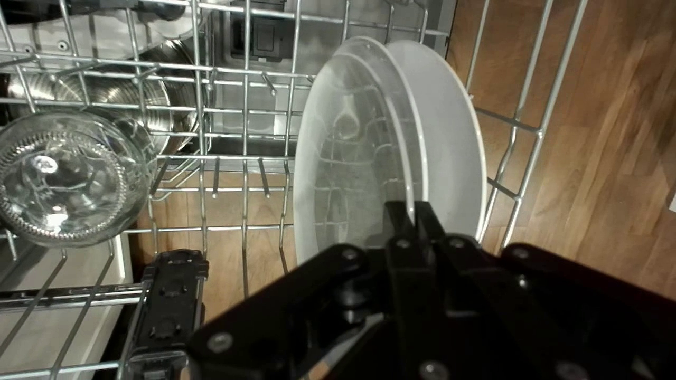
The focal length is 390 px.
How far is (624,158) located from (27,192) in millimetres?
1517

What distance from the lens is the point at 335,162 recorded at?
0.863 feet

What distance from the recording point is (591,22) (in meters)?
1.048

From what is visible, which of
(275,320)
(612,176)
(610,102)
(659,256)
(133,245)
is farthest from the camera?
(659,256)

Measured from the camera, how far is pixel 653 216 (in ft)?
4.556

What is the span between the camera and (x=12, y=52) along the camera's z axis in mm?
289

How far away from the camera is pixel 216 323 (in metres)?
0.091

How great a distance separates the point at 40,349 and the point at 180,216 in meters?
0.517

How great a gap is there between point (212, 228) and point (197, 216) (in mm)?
660

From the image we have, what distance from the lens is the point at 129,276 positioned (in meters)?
0.887

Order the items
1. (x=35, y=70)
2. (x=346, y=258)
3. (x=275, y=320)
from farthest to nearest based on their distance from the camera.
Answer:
1. (x=35, y=70)
2. (x=346, y=258)
3. (x=275, y=320)

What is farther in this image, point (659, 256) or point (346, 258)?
point (659, 256)

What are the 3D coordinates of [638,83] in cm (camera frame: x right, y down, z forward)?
(88.7, -32.0, 115.3)

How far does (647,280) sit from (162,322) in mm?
1829

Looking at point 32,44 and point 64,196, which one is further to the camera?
point 32,44

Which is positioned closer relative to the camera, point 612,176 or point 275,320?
point 275,320

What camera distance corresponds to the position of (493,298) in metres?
0.093

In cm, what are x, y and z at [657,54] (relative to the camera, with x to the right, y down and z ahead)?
(91.9, -39.8, 112.4)

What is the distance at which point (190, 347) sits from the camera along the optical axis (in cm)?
8.2

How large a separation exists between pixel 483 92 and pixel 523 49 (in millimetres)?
150

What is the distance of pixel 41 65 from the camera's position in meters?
0.332

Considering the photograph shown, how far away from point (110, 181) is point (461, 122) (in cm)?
20.5

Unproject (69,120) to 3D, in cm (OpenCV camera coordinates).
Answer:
(-14.2, -3.7, 20.3)
